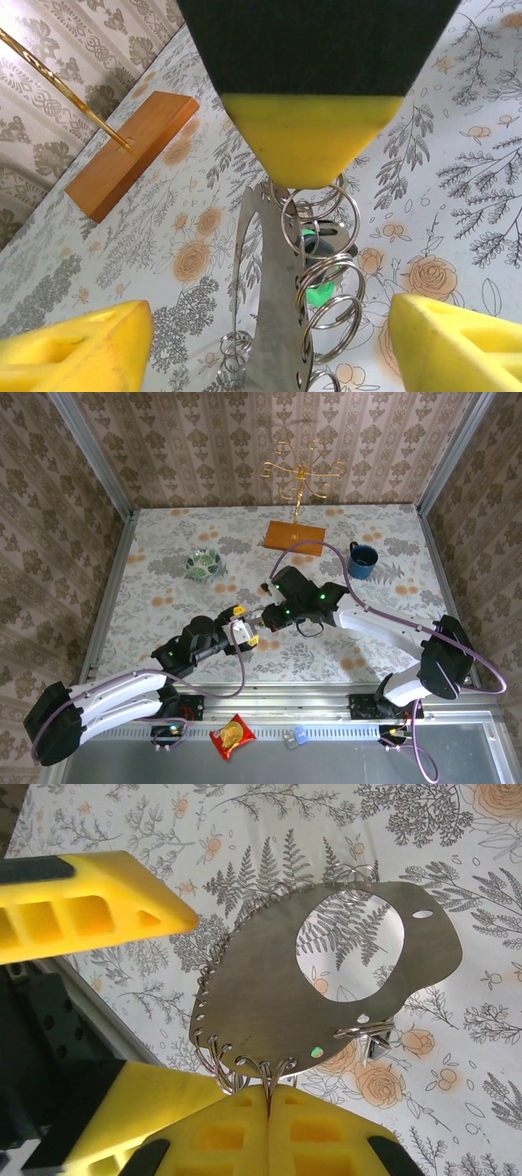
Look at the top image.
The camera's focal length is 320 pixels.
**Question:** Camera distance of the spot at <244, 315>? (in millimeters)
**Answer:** The depth is 240 mm.

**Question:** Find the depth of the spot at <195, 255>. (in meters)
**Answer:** Maybe 0.297 m.

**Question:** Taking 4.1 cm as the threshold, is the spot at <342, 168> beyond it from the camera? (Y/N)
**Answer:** Y

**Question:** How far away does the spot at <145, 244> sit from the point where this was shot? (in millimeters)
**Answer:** 341 mm.

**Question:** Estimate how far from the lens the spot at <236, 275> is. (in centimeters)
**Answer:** It's about 25.5 cm away.

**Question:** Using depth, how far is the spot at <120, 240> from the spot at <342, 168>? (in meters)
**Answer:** Approximately 0.347 m.

